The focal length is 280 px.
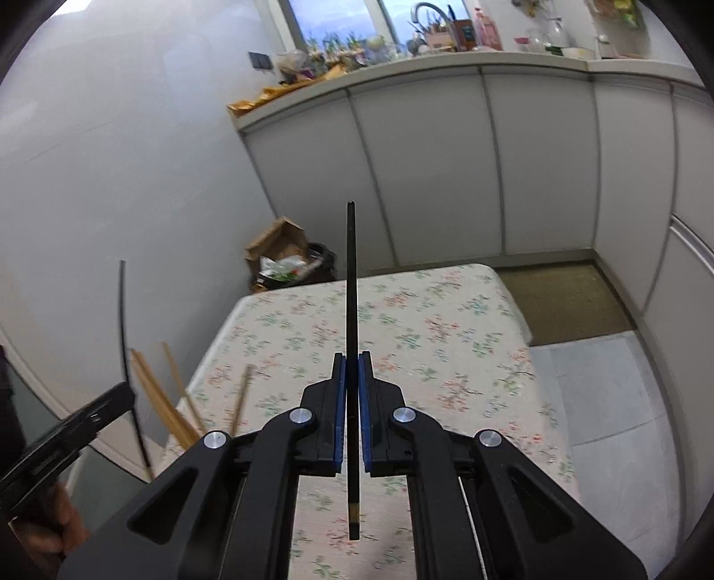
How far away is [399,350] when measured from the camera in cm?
40.3

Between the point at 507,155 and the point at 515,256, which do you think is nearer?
the point at 507,155

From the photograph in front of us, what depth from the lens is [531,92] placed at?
503 mm

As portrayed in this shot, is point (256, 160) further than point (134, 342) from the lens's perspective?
Yes

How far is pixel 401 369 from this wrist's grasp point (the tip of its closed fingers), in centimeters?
26.6

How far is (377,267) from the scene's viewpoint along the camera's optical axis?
40.59 inches

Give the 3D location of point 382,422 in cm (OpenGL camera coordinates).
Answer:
(0.9, -3.9, -7.9)

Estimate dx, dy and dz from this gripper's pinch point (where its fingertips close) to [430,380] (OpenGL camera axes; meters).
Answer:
(0.105, -0.077, -0.219)

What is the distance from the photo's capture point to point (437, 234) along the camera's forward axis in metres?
0.89

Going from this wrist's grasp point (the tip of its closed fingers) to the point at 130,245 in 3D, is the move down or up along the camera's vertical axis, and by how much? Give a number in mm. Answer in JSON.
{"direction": "up", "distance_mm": 146}

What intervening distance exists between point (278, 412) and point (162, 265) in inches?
17.68

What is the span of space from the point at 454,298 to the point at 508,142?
0.58 m

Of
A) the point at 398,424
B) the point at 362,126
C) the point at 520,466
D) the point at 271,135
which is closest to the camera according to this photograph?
the point at 520,466

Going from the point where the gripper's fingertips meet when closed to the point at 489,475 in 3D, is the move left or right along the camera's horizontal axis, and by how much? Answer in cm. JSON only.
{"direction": "right", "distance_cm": 3.4}

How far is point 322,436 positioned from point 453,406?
28.6 centimetres

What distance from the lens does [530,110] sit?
0.54 metres

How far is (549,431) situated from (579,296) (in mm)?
749

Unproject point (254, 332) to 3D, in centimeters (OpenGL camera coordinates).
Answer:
(-19.8, -7.5, -53.5)

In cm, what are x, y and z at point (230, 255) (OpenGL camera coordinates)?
(-36.3, 12.0, -76.4)

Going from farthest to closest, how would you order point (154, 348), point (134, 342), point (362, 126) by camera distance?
point (362, 126) > point (154, 348) > point (134, 342)

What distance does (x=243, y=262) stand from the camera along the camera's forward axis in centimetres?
81.4

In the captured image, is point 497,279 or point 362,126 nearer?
point 497,279

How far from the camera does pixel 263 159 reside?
0.85m

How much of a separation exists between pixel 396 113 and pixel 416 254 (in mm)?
491

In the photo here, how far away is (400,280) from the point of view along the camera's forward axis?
1.730ft

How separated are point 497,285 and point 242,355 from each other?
0.49 metres

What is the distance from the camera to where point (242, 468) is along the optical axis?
2.50 inches
